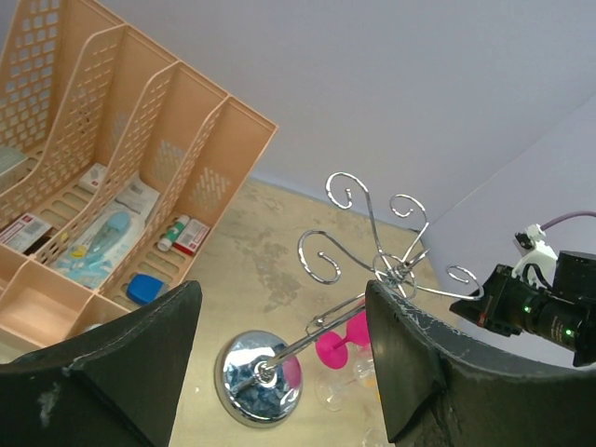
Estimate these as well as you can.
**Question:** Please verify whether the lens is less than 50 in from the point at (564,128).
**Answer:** yes

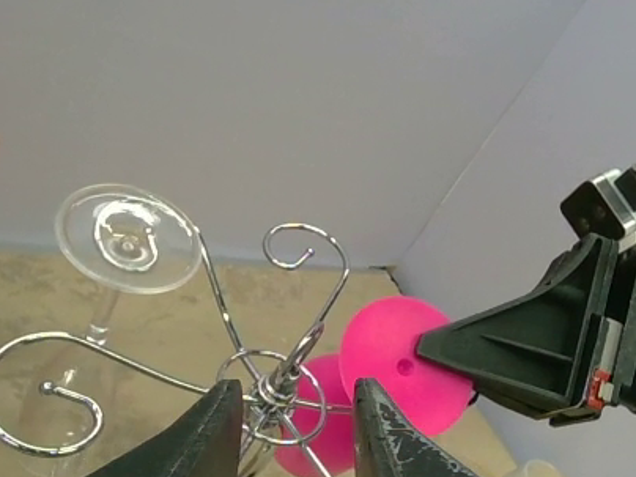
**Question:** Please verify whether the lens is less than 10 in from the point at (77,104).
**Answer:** no

